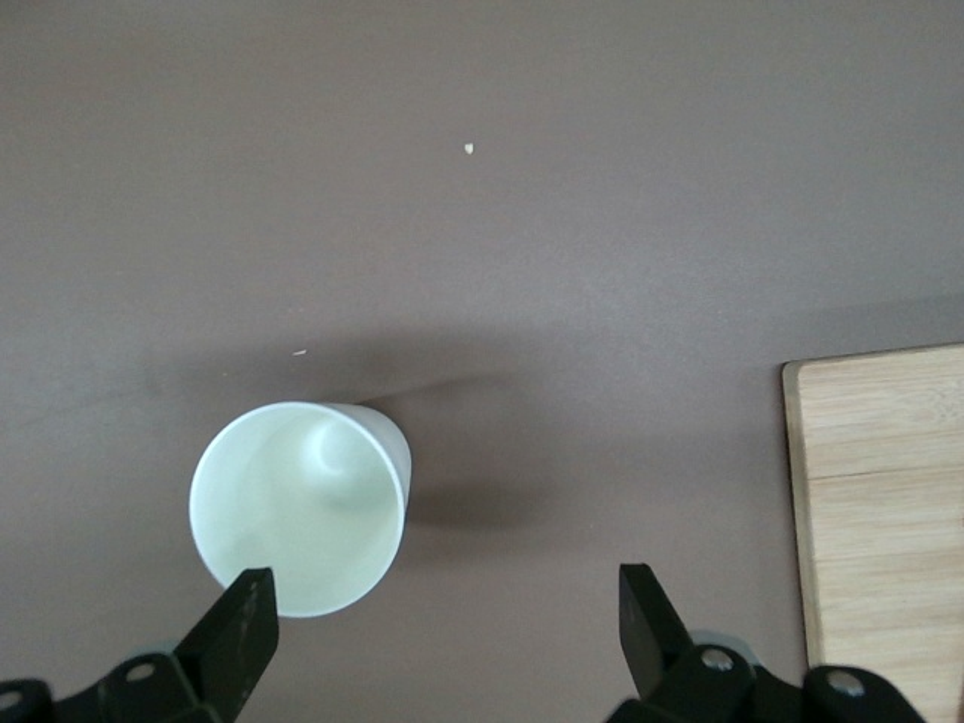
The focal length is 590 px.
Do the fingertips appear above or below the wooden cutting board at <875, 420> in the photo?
Below

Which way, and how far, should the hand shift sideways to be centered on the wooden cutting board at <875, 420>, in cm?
right 18.7

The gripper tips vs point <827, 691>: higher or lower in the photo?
Higher

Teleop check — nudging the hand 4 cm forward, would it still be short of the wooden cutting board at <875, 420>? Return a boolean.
True

